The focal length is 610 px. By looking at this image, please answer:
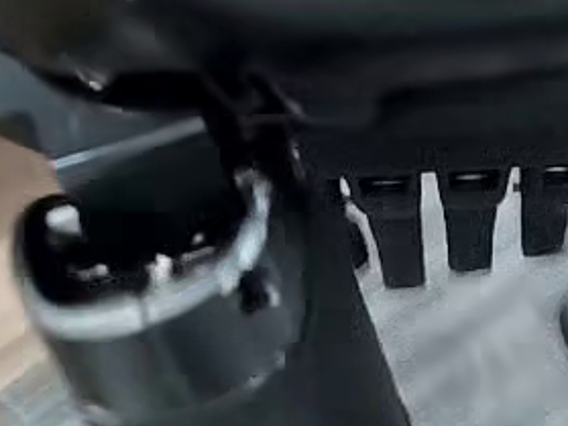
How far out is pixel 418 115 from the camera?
6.3 centimetres

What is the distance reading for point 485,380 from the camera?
0.572 meters

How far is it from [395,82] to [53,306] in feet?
0.128

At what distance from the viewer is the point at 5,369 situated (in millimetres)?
713

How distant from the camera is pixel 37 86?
0.065m

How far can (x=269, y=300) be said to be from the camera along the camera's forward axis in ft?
0.214

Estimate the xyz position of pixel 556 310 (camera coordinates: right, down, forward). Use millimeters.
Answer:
(268, 94, 572)

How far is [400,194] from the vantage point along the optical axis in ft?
0.357

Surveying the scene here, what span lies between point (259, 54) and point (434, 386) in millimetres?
580

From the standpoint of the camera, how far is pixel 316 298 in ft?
0.230

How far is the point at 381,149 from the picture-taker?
71mm

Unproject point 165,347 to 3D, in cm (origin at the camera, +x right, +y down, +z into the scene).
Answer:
(-1.2, 1.3, 6.3)

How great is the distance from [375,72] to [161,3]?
0.70 inches

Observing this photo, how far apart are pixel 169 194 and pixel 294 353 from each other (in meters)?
0.021

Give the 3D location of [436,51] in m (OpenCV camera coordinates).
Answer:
(0.013, -0.014, 0.055)

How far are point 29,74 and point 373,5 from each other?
32 mm

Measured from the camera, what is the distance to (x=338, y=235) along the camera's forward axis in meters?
0.076
